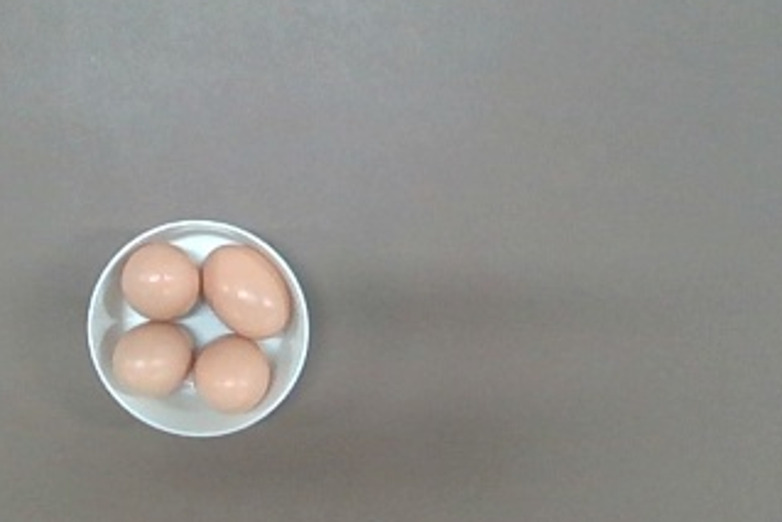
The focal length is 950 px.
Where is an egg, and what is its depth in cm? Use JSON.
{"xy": [243, 283], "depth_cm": 50.8}
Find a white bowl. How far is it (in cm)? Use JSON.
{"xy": [182, 415], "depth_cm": 52.5}
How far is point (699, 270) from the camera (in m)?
0.55
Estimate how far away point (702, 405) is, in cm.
56.4
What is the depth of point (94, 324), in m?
0.52
